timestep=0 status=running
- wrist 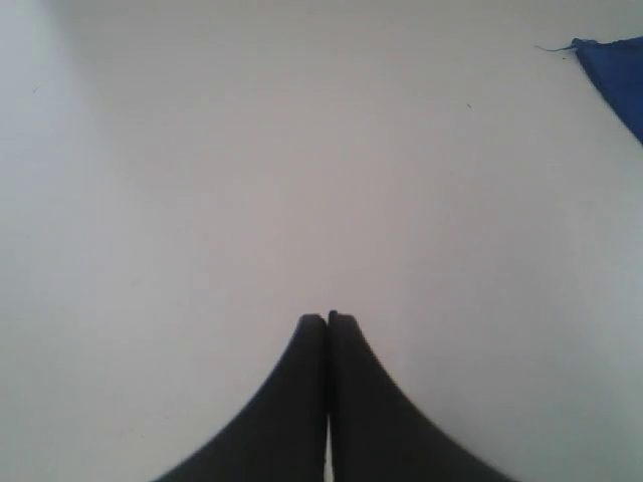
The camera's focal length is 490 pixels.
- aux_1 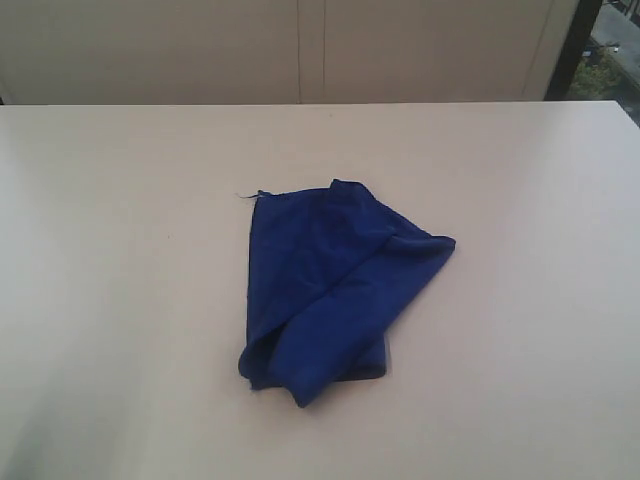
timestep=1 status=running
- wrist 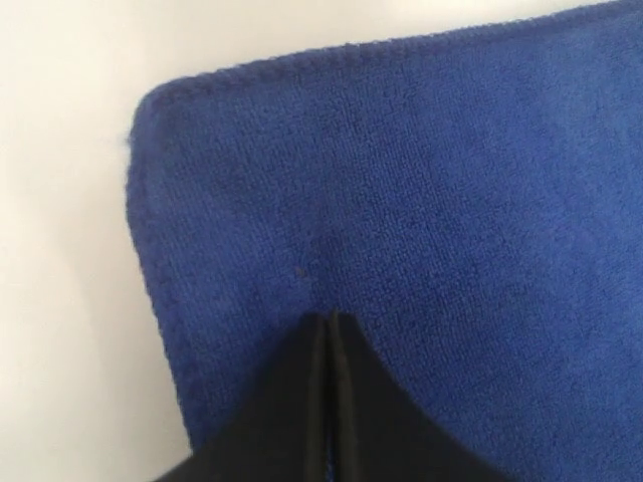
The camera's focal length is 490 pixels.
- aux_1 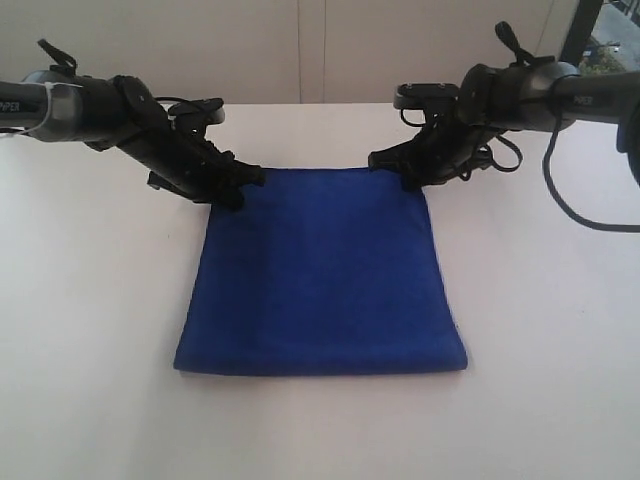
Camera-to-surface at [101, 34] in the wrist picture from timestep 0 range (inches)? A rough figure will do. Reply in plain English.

19 in, roughly.

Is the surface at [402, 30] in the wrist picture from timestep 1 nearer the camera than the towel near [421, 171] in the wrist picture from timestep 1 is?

nope

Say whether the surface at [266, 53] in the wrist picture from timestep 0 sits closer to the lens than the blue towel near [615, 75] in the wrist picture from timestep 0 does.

nope

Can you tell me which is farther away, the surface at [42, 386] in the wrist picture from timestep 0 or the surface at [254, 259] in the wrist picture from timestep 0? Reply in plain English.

Probably the surface at [254, 259] in the wrist picture from timestep 0.

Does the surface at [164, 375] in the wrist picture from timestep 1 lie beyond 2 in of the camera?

yep

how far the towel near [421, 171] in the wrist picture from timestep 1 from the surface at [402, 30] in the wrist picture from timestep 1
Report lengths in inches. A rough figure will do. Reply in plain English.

Just about 2 in.

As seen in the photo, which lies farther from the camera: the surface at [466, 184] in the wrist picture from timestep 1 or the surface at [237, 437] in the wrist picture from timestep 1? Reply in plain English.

The surface at [466, 184] in the wrist picture from timestep 1 is more distant.

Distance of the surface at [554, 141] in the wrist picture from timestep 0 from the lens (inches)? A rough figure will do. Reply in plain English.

I'd say 14 in.

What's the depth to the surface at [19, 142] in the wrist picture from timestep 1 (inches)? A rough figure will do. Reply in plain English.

5 in, roughly.

